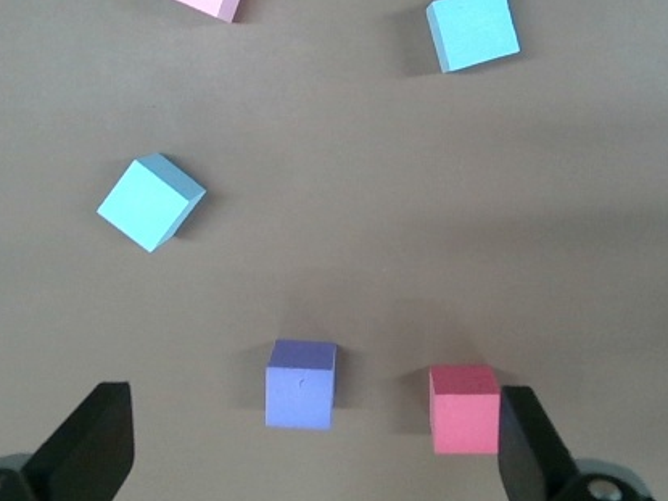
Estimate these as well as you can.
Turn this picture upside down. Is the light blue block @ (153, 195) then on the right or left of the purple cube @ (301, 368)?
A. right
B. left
A

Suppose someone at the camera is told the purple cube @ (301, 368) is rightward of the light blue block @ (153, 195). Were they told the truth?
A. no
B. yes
B

